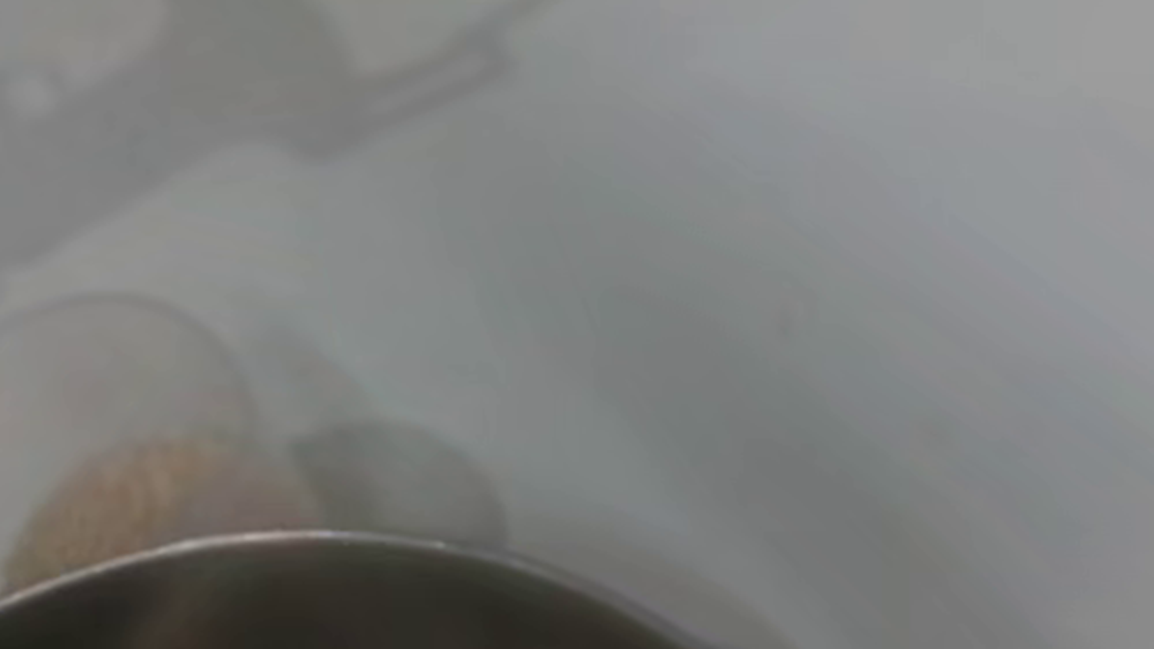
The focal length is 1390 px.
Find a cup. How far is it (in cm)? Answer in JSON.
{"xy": [38, 433], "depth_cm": 30.9}
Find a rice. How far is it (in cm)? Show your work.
Pixel: (137, 502)
Edge pixels: (20, 536), (232, 465)
Span in pixels = √((232 − 20)² + (536 − 465)²) = 224 px
Actual span ≈ 4.7 cm
Depth = focal length × actual span / span in pixels = 1390 × 4.7 / 224 = 29.2 cm
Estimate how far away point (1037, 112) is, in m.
0.311
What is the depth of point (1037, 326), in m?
0.291
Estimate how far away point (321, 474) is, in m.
0.298
